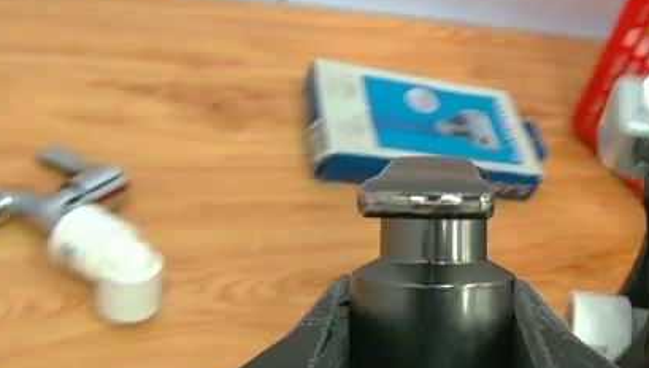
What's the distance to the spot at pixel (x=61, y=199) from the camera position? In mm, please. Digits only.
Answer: 432
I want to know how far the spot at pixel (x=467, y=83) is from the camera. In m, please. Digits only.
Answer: 0.693
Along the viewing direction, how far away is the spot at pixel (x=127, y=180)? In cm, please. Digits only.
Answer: 45.9
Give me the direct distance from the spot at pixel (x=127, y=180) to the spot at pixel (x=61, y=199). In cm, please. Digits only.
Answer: 4.2
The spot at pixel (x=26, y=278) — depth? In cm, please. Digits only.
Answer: 42.4
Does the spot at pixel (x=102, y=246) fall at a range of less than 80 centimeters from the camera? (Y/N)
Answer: Y
